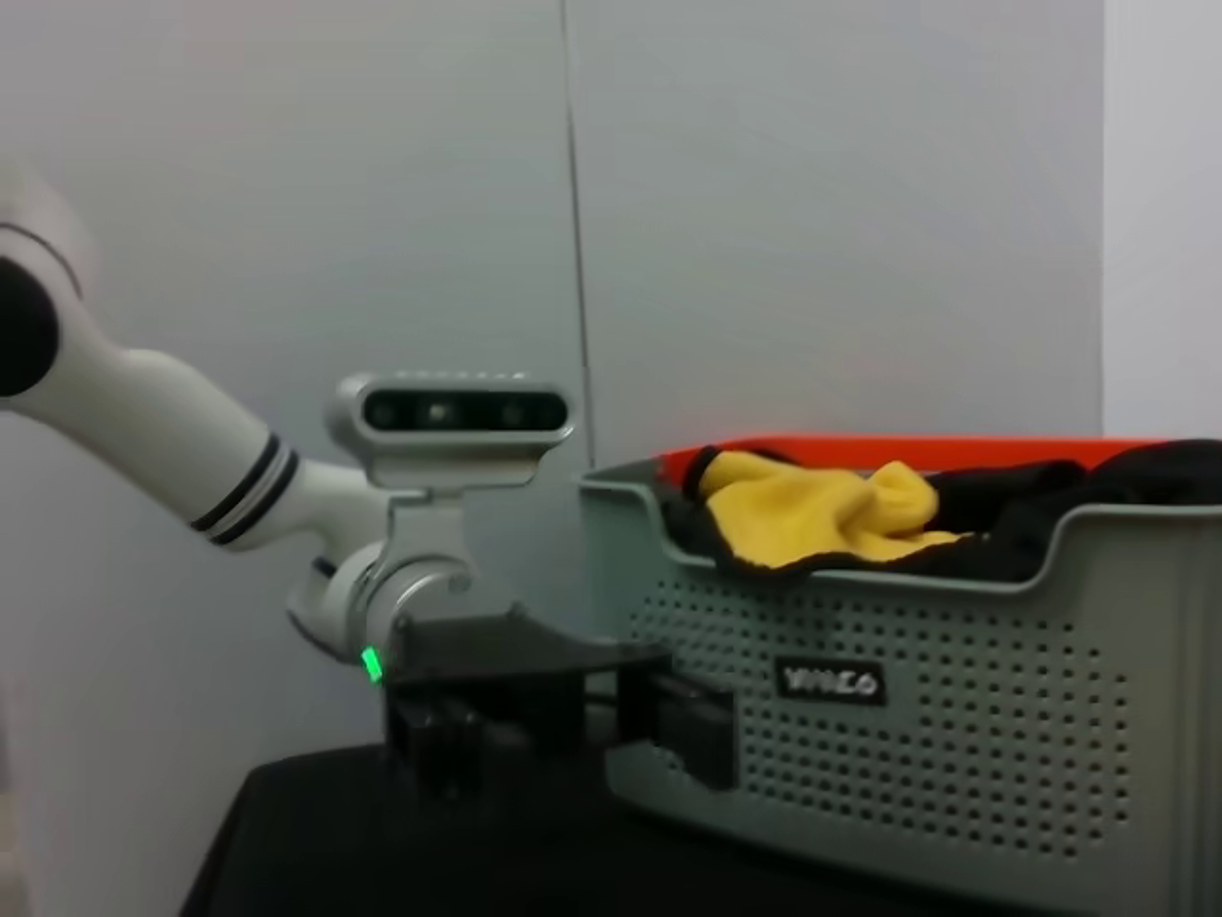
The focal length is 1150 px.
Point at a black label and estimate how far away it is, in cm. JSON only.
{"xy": [804, 679], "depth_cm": 56.1}
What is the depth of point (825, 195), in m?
0.790
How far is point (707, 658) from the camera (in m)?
0.591
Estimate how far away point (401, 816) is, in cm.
67.6
